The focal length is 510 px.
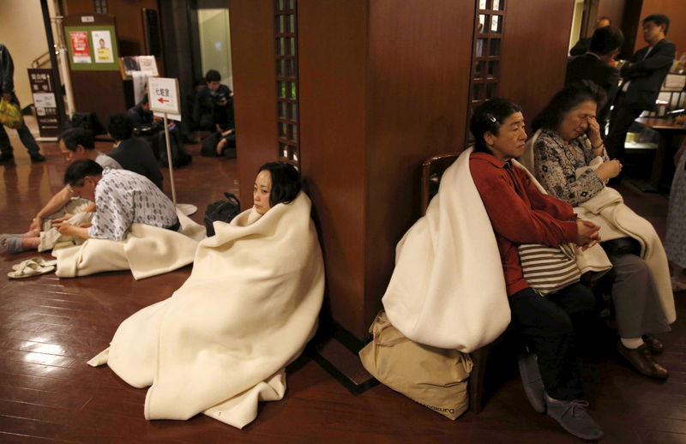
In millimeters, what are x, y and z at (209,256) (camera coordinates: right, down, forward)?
(-694, 181, 2654)

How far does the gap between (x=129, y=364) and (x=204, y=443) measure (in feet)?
2.15

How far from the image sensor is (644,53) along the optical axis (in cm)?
532

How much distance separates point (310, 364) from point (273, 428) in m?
0.47

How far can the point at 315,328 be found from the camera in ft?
8.76

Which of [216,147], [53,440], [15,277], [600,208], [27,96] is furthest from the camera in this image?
[27,96]

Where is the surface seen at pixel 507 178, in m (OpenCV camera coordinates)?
(0.71, -0.19, 2.19)

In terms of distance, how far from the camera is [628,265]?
2.41 m

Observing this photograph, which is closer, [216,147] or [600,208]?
[600,208]

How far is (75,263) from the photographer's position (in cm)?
352

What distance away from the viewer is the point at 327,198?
2.57 meters

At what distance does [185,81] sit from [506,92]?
26.0 ft

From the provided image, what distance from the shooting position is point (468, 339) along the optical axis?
6.45 ft

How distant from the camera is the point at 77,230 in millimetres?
3615

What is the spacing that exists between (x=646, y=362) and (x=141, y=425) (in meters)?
2.37

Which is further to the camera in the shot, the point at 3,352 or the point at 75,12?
the point at 75,12

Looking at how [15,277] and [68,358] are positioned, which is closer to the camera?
[68,358]

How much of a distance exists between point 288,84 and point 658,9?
6.19m

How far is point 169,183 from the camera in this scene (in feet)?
20.1

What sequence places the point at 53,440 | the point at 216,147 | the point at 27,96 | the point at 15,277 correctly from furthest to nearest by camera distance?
the point at 27,96 > the point at 216,147 > the point at 15,277 > the point at 53,440

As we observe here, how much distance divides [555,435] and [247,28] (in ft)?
8.35

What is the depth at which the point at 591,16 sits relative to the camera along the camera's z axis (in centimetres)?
671

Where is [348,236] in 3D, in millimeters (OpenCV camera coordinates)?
(27, 68, 2461)
